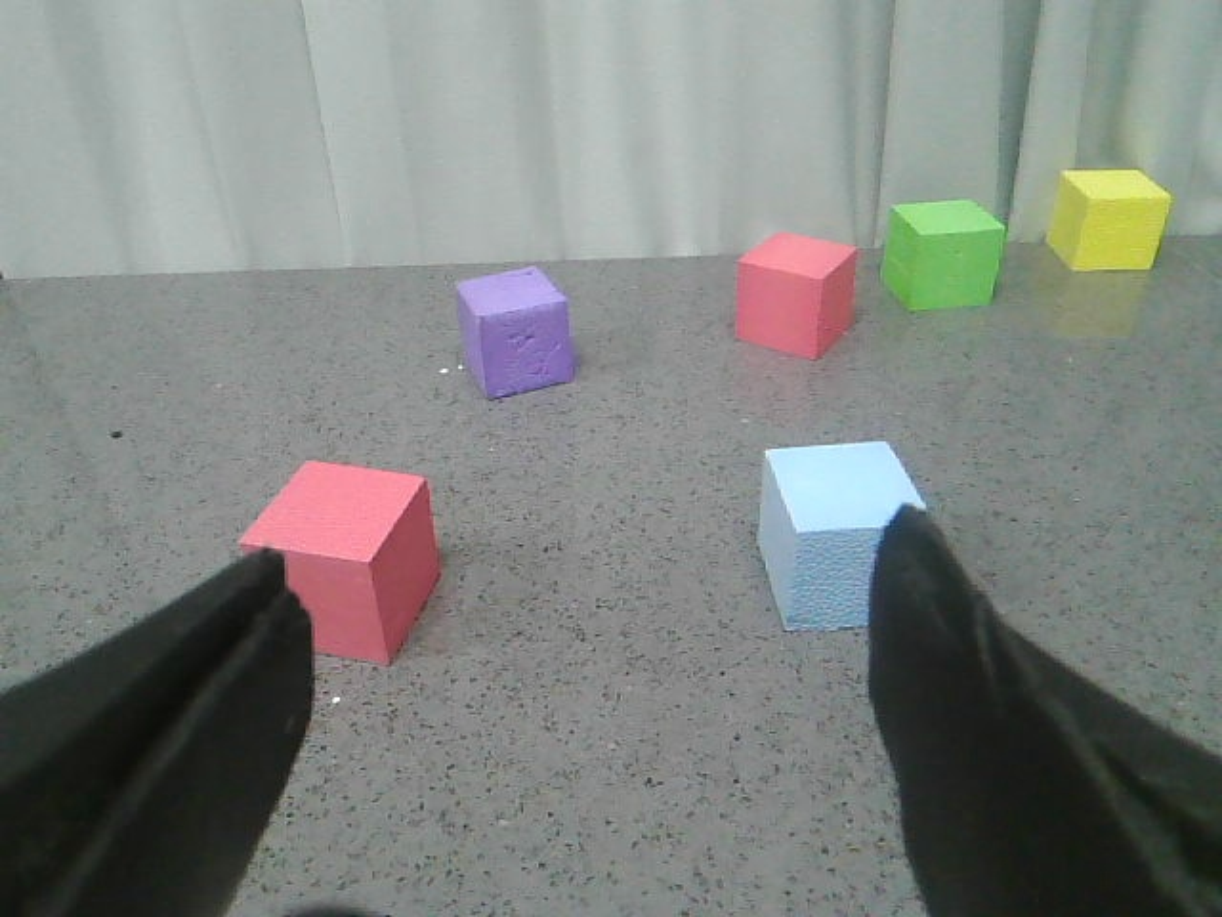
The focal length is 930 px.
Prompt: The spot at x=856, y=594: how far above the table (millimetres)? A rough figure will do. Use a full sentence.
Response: The spot at x=856, y=594 is 20 millimetres above the table.

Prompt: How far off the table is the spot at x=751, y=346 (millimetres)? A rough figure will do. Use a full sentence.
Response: The spot at x=751, y=346 is 0 millimetres above the table.

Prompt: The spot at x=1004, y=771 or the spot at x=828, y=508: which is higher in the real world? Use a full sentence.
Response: The one that's higher is the spot at x=1004, y=771.

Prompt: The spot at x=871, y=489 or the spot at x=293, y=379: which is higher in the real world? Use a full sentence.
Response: Of the spot at x=871, y=489 and the spot at x=293, y=379, the spot at x=871, y=489 is higher.

